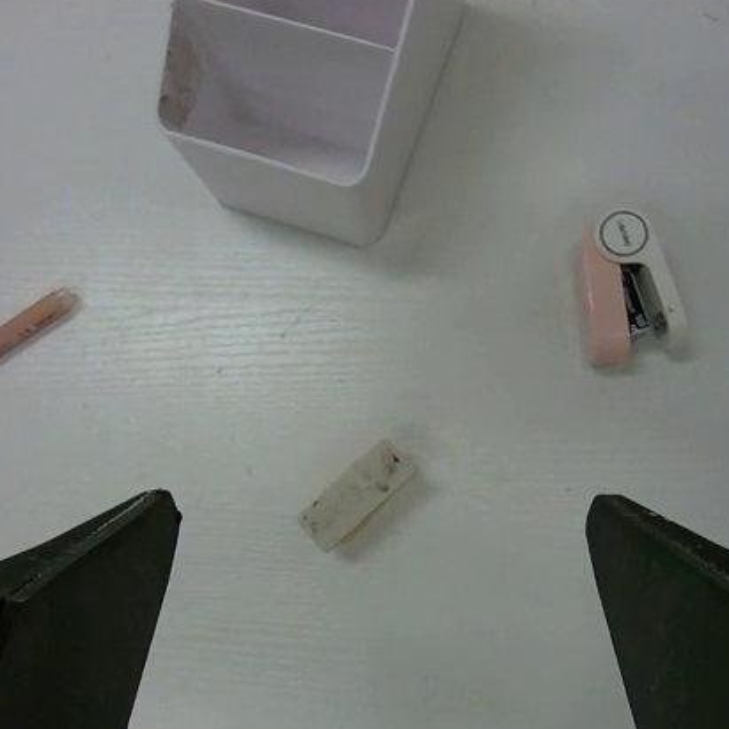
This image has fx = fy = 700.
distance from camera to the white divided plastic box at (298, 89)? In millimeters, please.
306 millimeters.
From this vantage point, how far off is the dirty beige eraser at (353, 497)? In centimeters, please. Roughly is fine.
30 centimeters.
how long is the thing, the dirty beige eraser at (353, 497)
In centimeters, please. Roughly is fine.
5 centimeters.
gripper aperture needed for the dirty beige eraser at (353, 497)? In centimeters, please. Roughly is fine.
2 centimeters.
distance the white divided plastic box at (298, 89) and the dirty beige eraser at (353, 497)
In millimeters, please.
181 millimeters.
